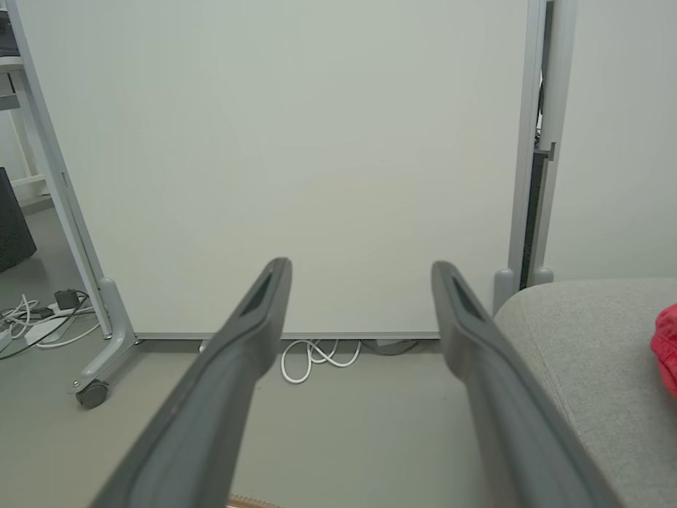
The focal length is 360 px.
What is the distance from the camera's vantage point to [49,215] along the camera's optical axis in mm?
2865

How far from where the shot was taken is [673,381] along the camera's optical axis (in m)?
0.238

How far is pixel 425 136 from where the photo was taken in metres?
0.670

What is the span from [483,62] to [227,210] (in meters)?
0.590

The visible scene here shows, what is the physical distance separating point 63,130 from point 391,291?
31.43 inches

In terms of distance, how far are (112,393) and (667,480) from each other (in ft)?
3.447

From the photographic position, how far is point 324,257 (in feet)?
2.652

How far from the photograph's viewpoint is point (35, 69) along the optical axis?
74.3 centimetres

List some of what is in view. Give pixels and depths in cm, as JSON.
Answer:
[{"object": "grey seat", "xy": [579, 356], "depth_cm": 33.4}]

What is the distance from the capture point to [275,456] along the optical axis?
677 millimetres

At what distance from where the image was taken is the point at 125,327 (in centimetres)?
97.0

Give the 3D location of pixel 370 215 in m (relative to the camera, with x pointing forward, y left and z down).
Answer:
(0.751, -0.066, -0.081)

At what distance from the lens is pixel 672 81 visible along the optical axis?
1.821 ft

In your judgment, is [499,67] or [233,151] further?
[233,151]

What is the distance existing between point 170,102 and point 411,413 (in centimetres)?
80.1

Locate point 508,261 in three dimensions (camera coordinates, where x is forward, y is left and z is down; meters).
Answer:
(0.742, -0.365, 0.017)

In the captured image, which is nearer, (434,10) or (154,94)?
(434,10)

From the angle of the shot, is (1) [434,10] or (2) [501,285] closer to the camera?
(1) [434,10]
